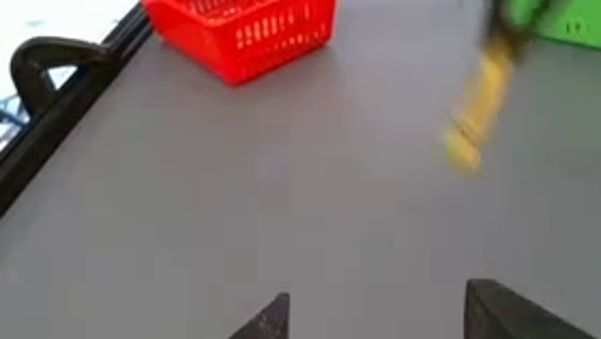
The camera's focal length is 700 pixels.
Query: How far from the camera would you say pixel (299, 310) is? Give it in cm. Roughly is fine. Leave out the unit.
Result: 32
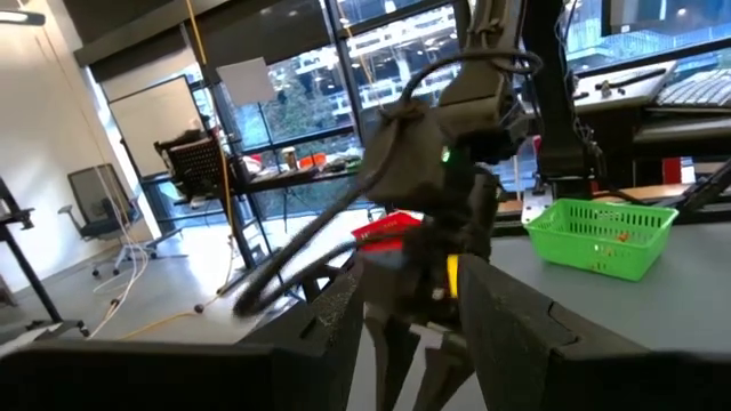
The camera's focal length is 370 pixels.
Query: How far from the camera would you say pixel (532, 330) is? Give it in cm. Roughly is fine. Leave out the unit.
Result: 6
